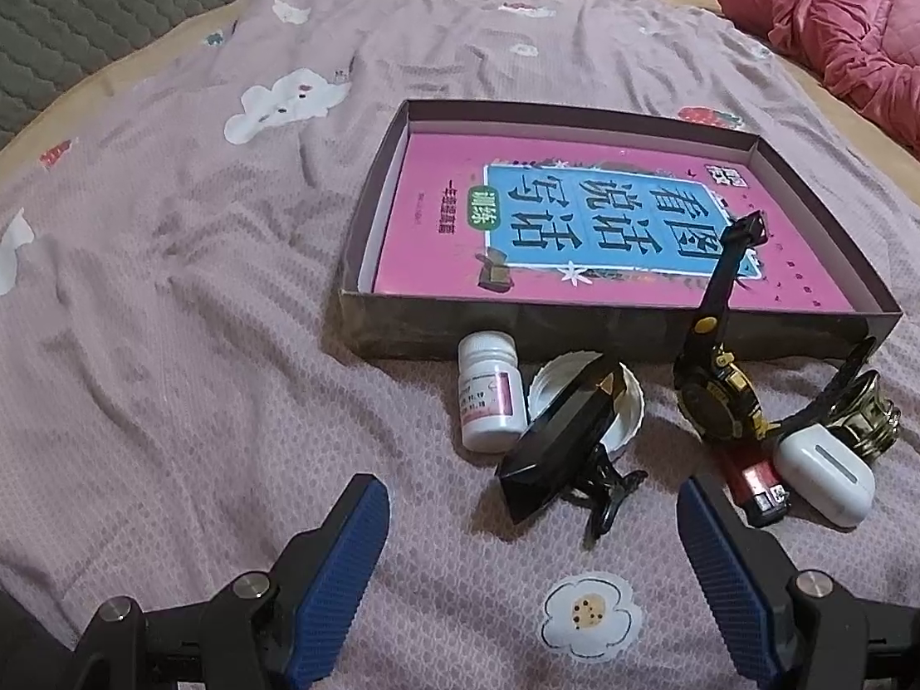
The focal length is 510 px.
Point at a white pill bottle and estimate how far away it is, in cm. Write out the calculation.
Pixel: (490, 403)
Opposite edges: (458, 396), (524, 390)
Size in pixels = sqrt((524 - 458)^2 + (396 - 390)^2) = 66 px
Real size: about 2.7 cm
Depth = focal length * real size / size in pixels = 510 * 2.7 / 66 = 20.9 cm
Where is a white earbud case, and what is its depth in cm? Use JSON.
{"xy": [825, 470], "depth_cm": 19.6}
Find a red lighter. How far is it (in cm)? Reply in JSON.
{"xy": [757, 486], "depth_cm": 20.4}
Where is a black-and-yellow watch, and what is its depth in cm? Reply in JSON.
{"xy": [708, 393], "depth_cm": 19.1}
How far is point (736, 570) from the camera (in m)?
0.081
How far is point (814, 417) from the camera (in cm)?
21.9
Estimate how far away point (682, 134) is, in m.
0.386
